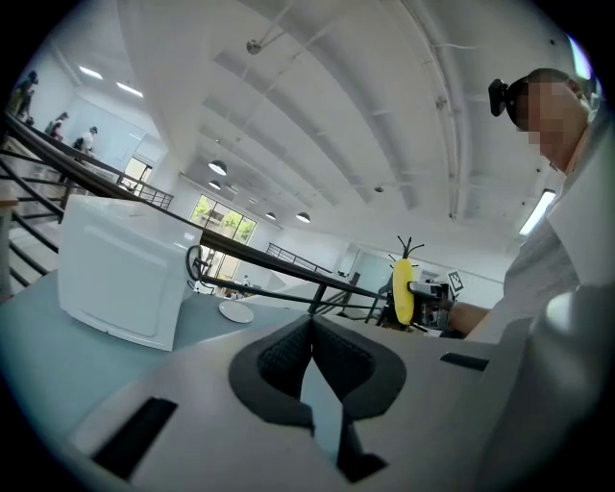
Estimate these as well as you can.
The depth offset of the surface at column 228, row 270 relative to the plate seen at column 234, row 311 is 18.8 feet.
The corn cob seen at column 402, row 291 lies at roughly 1.0 feet from the camera.
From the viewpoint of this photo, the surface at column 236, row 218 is 21.4 feet away.
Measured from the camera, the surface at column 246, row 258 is 2.4 feet away.
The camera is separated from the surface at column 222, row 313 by 1.6 feet.
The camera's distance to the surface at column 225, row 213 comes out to 20.8 feet.
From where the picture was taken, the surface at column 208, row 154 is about 15.0 feet away.
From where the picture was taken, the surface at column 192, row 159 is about 14.9 feet away.
